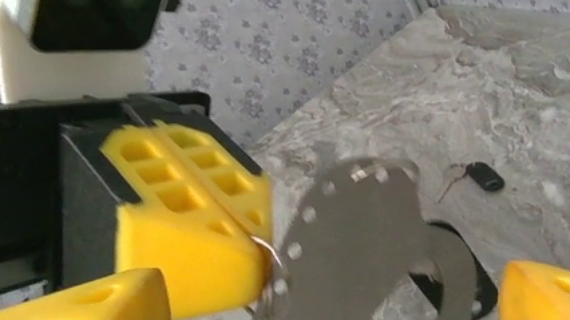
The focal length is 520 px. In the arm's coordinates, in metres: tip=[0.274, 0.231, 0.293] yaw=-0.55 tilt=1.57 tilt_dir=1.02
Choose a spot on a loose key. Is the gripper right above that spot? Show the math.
Loose key: at (477, 177)
Where the gripper would land: below the image
Gap right in the image: about 0.036 m
Gap up in the image: about 0.346 m
Image right, in the arm's axes = (cos(yaw), sin(yaw)) = (cos(-0.55), sin(-0.55)) = (0.853, -0.523)
Image up, in the arm's axes = (-sin(yaw), cos(yaw)) = (0.523, 0.853)
Move = gap right * image right + gap up * image up = 0.036 * (0.853, -0.523) + 0.346 * (0.523, 0.853) = (0.212, 0.276) m
Goal = tip + move = (0.274, 0.231) + (0.212, 0.276) = (0.486, 0.507) m
Length of the move = sqrt(0.212^2 + 0.276^2) = 0.348 m
Lined up (within 0.02 m)? 0.348 >= 0.02, so no
